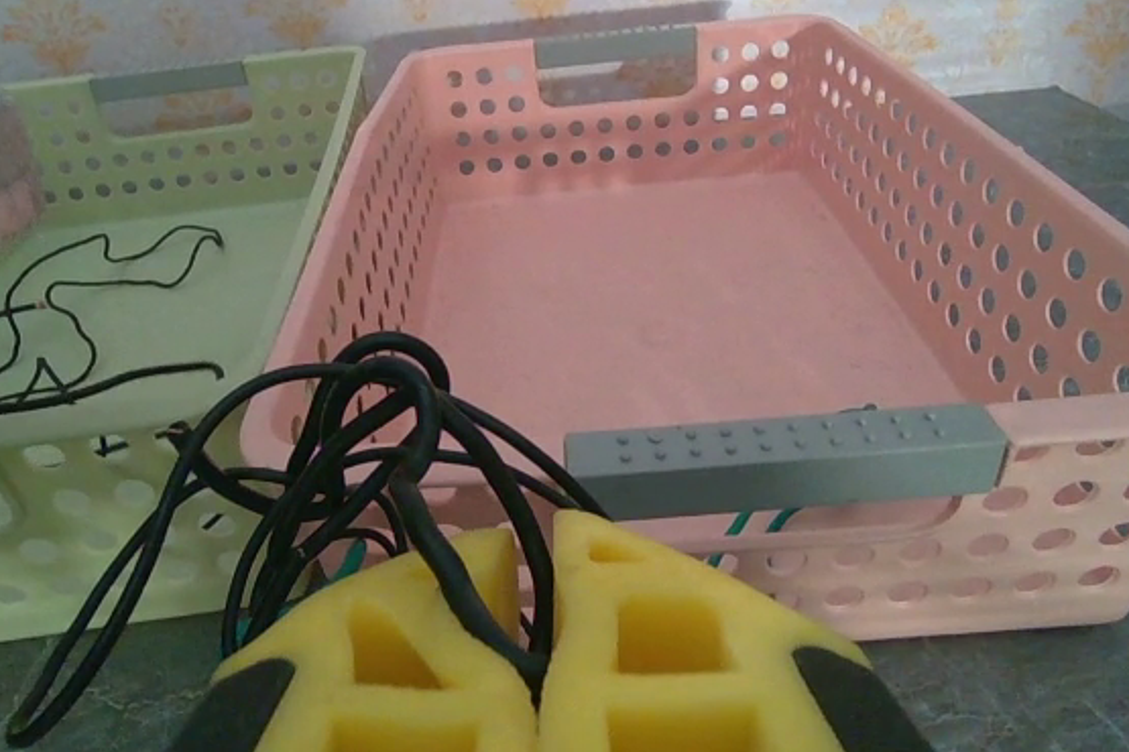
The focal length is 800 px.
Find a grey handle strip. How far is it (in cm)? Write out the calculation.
Pixel: (202, 76)
Opposite edges: (92, 91), (244, 73)
Span in pixels = sqrt((244 - 92)^2 + (91 - 73)^2) = 153 px
Actual span: about 7.9 cm
Distance = focal length * actual span / span in pixels = 800 * 7.9 / 153 = 41.3 cm
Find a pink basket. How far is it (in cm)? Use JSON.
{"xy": [798, 236], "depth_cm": 36.3}
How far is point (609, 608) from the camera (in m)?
0.071
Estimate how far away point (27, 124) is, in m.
0.412
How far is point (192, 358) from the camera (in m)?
0.320
